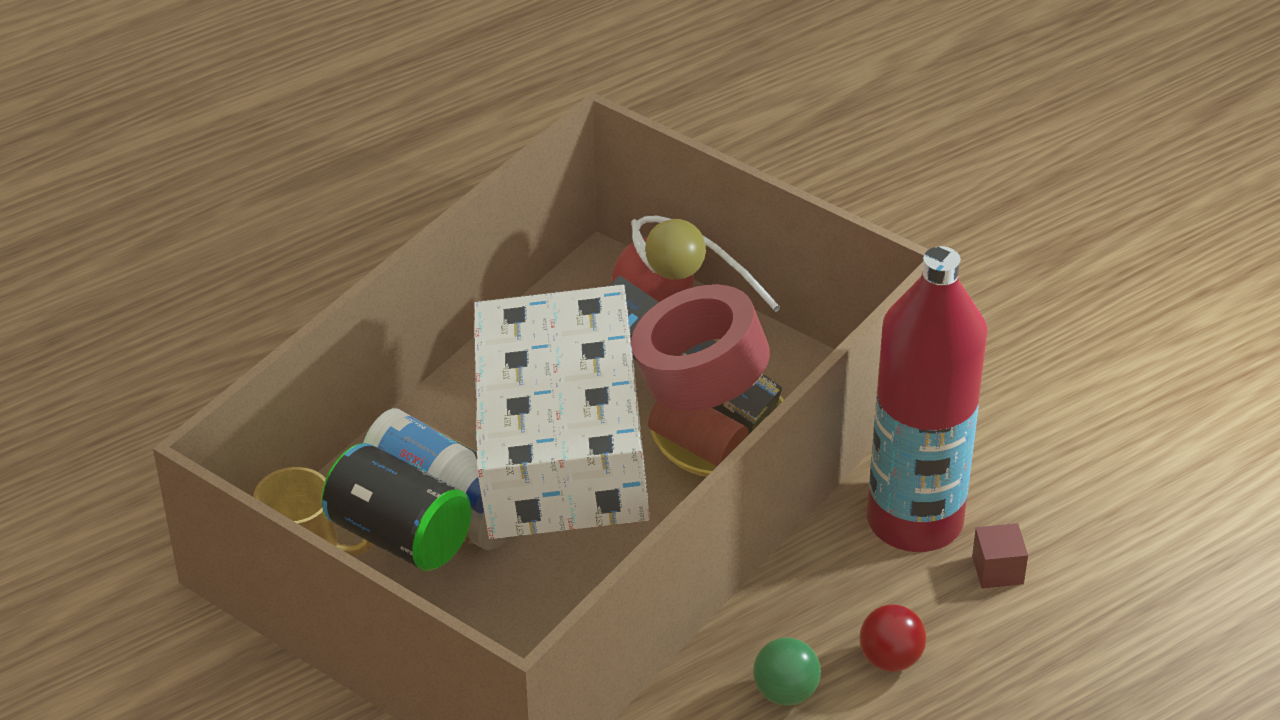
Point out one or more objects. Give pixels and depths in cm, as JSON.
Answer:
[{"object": "cylinder", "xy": [698, 431], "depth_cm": 231.0}]

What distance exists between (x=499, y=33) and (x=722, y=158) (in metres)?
0.513

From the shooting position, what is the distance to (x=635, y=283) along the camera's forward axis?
8.055ft

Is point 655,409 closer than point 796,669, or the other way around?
point 796,669

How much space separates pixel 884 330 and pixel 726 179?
334 mm

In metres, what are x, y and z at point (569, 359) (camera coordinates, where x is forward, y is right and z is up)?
(2.210, -0.060, 0.000)

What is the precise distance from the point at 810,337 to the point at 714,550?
373 millimetres

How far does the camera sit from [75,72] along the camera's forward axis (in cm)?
280.1

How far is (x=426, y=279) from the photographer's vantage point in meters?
2.376

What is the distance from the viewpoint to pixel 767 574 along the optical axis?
7.466 ft

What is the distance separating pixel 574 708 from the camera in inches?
82.03

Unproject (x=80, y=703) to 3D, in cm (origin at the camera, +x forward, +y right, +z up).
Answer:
(217.5, -47.2, -29.0)

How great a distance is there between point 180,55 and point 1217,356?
45.74 inches

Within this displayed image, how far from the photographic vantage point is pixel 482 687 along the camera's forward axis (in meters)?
2.037

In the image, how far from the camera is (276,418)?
2.270m

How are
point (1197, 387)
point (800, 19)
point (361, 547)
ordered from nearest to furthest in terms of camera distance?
point (361, 547) < point (1197, 387) < point (800, 19)

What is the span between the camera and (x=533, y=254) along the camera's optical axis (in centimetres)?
251.9

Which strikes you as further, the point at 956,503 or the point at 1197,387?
the point at 1197,387
